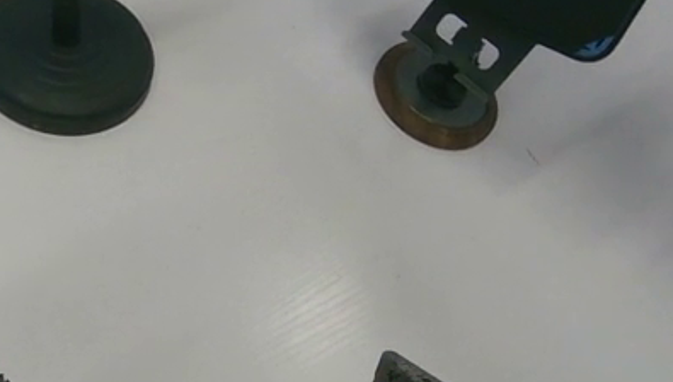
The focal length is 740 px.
Question: quick q: the surface at (125, 50) under 760 millimetres from the cam?
Answer: yes

Question: Could you work out the distance between the surface at (172, 280) and the surface at (26, 295), in millimeters?
Answer: 81

Question: If I'm looking through this camera, how far away is the surface at (106, 338), in millimeters?
Answer: 374

Question: Please determine how far apart the surface at (624, 289) and the surface at (125, 50) are. Measure in millimeters.
Answer: 366

Question: Between the surface at (172, 280) and the surface at (624, 289), which is nearer the lens?
Answer: surface at (172, 280)

Question: Compare the depth of the surface at (437, 263) and the surface at (26, 295). Which is farther?
Answer: surface at (437, 263)

Question: Give the depth of the surface at (515, 205) relative to the camera. Measure in millimeters.
Answer: 536

